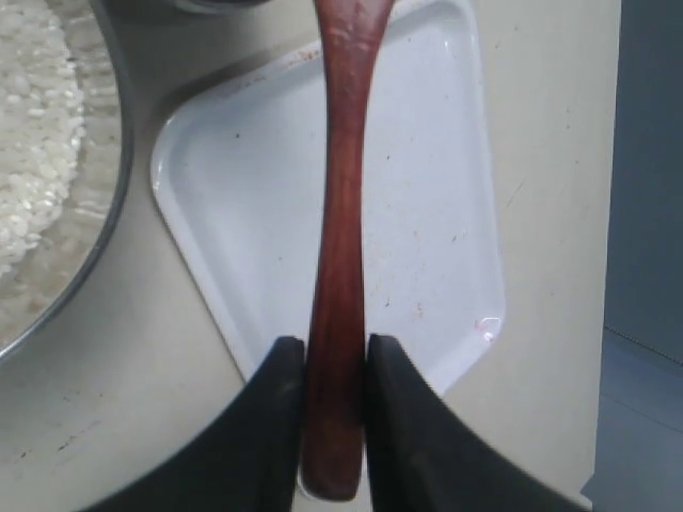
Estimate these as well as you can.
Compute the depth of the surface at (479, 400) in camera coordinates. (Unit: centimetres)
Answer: 43.1 cm
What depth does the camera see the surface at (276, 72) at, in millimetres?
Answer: 222 mm
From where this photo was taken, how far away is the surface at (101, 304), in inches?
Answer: 8.3 in
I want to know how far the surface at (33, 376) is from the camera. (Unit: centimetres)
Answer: 20.1 cm
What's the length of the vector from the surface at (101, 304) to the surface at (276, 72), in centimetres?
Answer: 11.8 cm
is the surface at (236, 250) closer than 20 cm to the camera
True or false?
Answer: False
